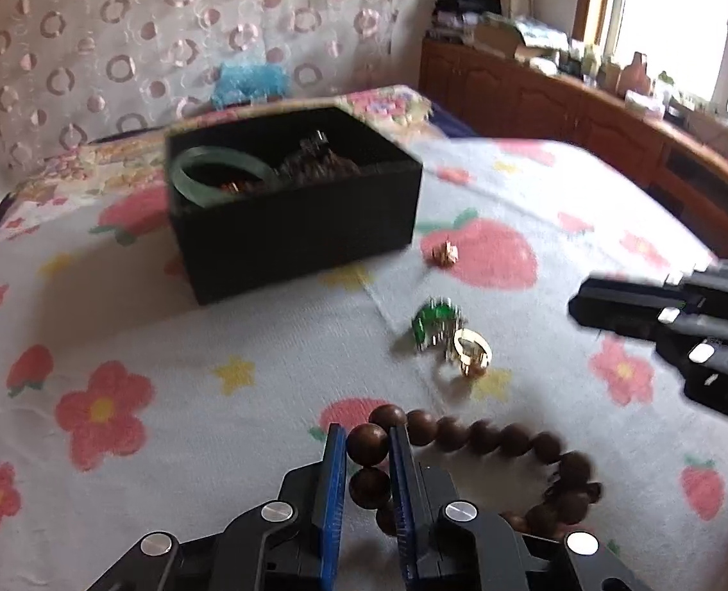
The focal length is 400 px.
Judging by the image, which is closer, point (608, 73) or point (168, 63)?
point (608, 73)

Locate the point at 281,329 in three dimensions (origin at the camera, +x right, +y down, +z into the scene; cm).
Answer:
(-3.9, 1.6, 18.4)

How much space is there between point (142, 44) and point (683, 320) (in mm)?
2117

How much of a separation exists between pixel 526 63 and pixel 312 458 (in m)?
1.796

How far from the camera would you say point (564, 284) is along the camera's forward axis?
0.222 metres

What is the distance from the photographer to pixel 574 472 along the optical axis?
12.1 centimetres

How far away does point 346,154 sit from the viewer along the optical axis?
27.2 cm

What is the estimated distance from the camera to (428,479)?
3.33 inches

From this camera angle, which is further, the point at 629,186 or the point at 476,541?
the point at 629,186

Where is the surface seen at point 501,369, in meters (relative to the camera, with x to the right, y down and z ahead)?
(0.063, 0.033, 0.172)

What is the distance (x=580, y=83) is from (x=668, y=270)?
1462mm

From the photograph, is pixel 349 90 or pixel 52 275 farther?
pixel 349 90

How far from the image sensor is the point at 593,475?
132 millimetres

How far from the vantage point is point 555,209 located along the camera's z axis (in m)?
0.292

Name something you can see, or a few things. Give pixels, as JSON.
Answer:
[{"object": "bead bracelet", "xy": [472, 434]}]

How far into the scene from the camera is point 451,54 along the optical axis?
69.76 inches

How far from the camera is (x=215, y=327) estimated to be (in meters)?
0.183

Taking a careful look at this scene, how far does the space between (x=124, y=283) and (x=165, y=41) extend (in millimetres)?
1913
